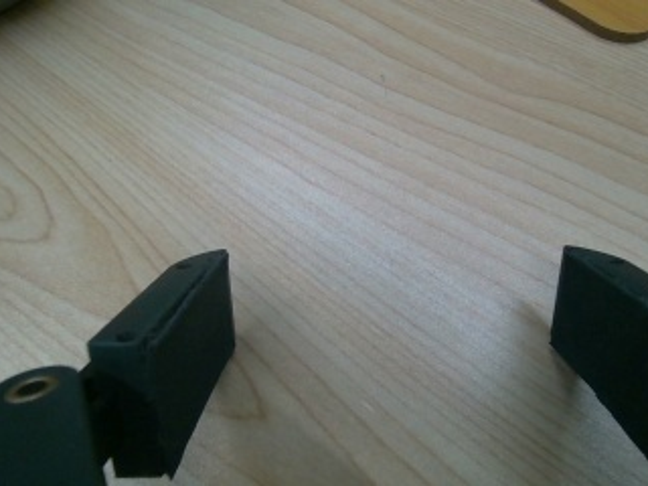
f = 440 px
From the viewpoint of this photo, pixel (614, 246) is 0.110 metres away.
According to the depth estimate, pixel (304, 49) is 0.154 metres from the camera.
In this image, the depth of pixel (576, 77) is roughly 0.140 metres.
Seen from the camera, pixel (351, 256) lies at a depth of 0.114 metres.
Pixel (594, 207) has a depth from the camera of 0.116 metres.
